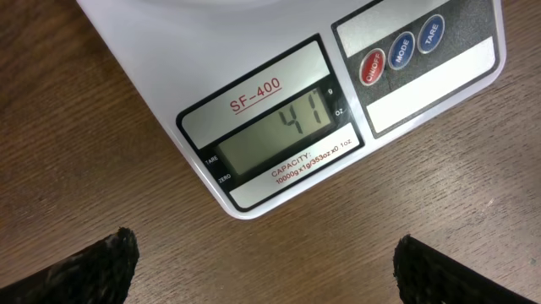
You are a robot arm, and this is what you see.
Q1. How far are you from the display near (301, 117)? Measure from the fingertips. (in cm)
A1. The fingertips are 5.7 centimetres from the display near (301, 117).

Q2. How far do the fingertips need to slide left or right to match up with the scale near (284, 84) (cm)?
A2. Around 0.6 centimetres right.

Q3. Compute the depth of the scale near (284, 84) in camera coordinates. (in cm)
A3. I'd estimate 11.4 centimetres.

